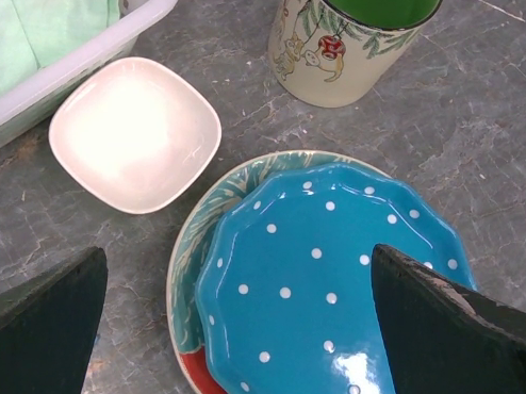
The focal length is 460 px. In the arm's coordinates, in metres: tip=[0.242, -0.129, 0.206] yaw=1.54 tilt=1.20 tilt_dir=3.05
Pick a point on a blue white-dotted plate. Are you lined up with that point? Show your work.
Blue white-dotted plate: pixel (296, 353)
Spot straight below the gripper: (200, 302)
Gap right in the image ≈ 0.066 m
Gap up in the image ≈ -0.032 m
Image right, in the arm's axes = (cos(yaw), sin(yaw)) = (cos(1.54), sin(1.54)) = (0.031, 1.000)
Image up, in the arm's axes = (-sin(yaw), cos(yaw)) = (-1.000, 0.031)
Move = gap right · image right + gap up · image up = 0.066 · (0.031, 1.000) + (-0.032) · (-1.000, 0.031) = (0.034, 0.065) m
Target = tip + move = (0.242, -0.129) + (0.034, 0.065) = (0.276, -0.064) m
Length of the move = √(0.034² + 0.065²) = 0.073 m
Lined up (within 0.02 m)? 0.073 ≥ 0.02, so no
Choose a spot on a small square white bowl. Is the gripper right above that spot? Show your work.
Small square white bowl: pixel (136, 131)
Spot straight below the gripper: (200, 302)
Gap right in the image ≈ -0.048 m
Gap up in the image ≈ 0.125 m
Image right, in the arm's axes = (cos(yaw), sin(yaw)) = (cos(1.54), sin(1.54)) = (0.031, 1.000)
Image up, in the arm's axes = (-sin(yaw), cos(yaw)) = (-1.000, 0.031)
Move = gap right · image right + gap up · image up = -0.048 · (0.031, 1.000) + 0.125 · (-1.000, 0.031) = (-0.126, -0.044) m
Target = tip + move = (0.242, -0.129) + (-0.126, -0.044) = (0.116, -0.173) m
Length of the move = √((-0.126)² + (-0.044)²) = 0.133 m
Lined up (within 0.02 m)? 0.133 ≥ 0.02, so no
